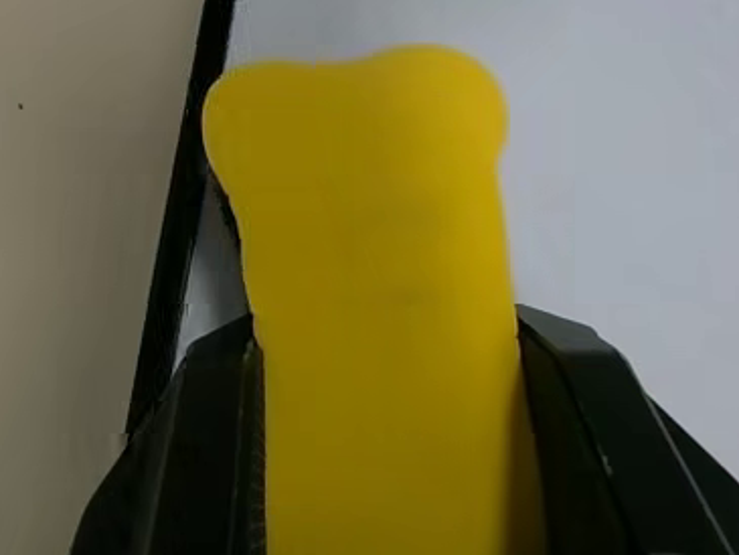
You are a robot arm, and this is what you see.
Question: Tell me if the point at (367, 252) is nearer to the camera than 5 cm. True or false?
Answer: False.

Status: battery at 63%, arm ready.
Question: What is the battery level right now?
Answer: The battery is at 63%.

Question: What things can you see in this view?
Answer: A yellow object with a two-lobed end, two black gripper fingers, a whitish surface with a black edge, and a beige area on the left.

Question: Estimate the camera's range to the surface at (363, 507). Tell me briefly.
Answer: 8.2 cm, roughly.

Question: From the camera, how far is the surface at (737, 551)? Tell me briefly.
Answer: The depth is 6.6 cm.

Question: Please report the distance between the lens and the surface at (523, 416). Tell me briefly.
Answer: Its depth is about 8.6 cm.

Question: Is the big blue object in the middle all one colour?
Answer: It's yellow, not blue, and all one colour

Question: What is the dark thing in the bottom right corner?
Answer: A black gripper finger

